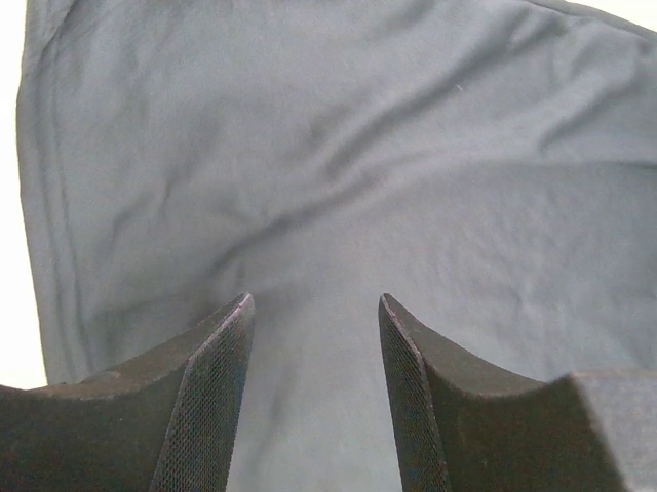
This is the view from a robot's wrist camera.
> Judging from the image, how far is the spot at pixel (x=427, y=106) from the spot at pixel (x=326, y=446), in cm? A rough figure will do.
18 cm
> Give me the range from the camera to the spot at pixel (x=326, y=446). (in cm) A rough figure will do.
20 cm
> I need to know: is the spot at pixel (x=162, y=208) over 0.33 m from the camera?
No
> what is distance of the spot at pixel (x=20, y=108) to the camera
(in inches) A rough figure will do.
5 in
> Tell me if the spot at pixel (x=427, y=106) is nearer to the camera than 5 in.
No
